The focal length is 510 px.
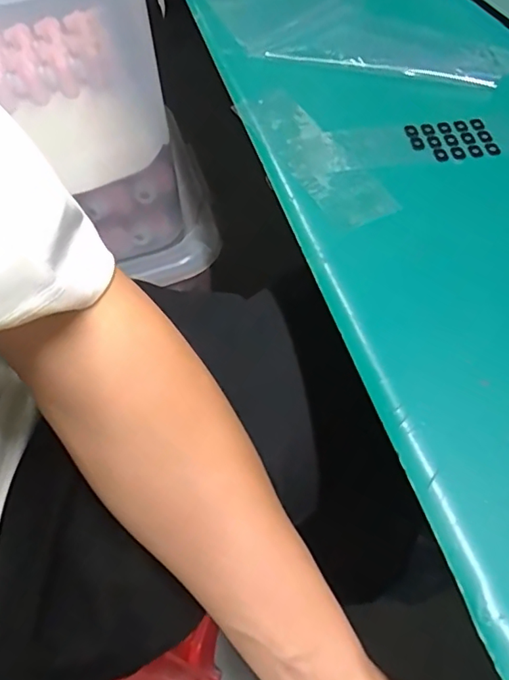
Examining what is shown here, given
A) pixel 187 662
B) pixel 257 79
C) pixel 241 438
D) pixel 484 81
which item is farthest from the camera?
pixel 187 662

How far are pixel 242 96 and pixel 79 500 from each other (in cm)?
28.7

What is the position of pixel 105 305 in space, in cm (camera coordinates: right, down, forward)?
(-7.3, -1.7, 25.8)

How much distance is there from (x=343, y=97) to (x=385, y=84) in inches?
1.21

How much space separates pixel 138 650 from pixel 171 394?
161 millimetres

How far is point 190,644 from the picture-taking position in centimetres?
69.5

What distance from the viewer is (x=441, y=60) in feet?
1.137

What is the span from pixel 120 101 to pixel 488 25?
20.97 inches

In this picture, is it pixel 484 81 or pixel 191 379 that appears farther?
pixel 484 81

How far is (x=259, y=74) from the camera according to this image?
1.223 feet

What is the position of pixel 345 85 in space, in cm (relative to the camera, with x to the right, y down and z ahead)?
(6.5, -18.1, 35.2)

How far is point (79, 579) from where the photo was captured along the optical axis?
306 mm

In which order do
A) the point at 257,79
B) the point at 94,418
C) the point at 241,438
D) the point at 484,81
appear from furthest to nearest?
the point at 257,79 → the point at 484,81 → the point at 241,438 → the point at 94,418

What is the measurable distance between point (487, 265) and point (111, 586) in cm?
33.6

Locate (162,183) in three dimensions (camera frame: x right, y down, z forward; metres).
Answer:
(-0.128, -0.221, 0.723)

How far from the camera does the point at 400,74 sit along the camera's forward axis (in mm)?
339

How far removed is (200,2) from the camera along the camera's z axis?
45.6 cm

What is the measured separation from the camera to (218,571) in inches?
10.67

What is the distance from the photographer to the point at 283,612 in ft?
0.890

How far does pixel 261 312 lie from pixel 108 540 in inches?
6.49

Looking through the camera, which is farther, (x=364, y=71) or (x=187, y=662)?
(x=187, y=662)

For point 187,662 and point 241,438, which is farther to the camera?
point 187,662

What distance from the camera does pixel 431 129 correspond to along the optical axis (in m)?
0.307
